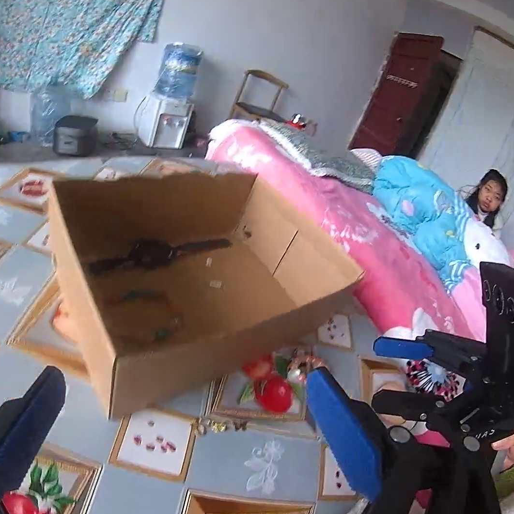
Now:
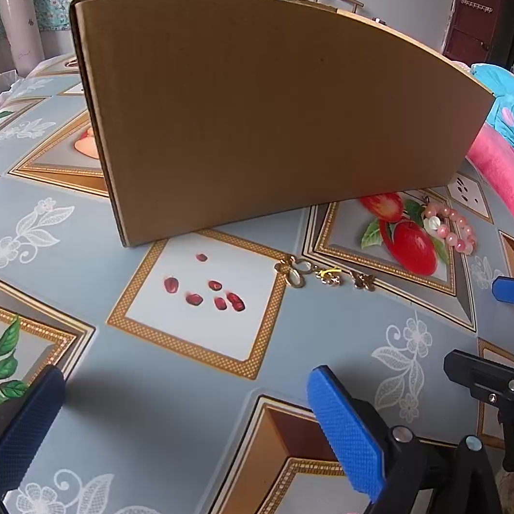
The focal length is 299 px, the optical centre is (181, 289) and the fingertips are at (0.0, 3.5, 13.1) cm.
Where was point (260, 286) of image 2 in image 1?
[183, 437]
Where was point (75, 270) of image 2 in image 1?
[81, 432]
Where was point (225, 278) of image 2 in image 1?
[164, 434]
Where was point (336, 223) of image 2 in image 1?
[225, 390]
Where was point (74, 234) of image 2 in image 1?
[74, 408]
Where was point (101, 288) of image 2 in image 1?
[100, 443]
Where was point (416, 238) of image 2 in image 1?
[279, 387]
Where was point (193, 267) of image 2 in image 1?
[147, 429]
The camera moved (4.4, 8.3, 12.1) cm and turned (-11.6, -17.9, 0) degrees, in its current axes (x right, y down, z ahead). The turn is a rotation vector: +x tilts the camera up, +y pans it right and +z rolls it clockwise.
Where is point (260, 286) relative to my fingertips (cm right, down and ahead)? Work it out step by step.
Same point in image 1: (183, 437)
Lens distortion: too large to triangulate
Depth ~ 13.5 cm
Right of the camera = (x - centre x) * depth / focal length = (260 - 181) * 13.5 / 299 = 3.6 cm
Down from the camera = (y - centre y) * depth / focal length = (286 - 289) * 13.5 / 299 = -0.1 cm
Offset = (right, down, depth) - fingertips = (3.6, -0.1, 13.5) - (0.0, 3.5, 13.1) = (3.6, -3.6, 0.4) cm
Between the fingers? no
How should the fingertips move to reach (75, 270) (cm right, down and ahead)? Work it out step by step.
Same point in image 1: (81, 432)
Lens distortion: too large to triangulate
Depth ~ 14.2 cm
Right of the camera ~ -5.3 cm
Down from the camera ~ -1.0 cm
Offset = (right, down, depth) - fingertips = (-5.3, -1.0, 14.2) - (0.0, 3.5, 13.1) = (-5.3, -4.5, 1.1) cm
Between the fingers? no
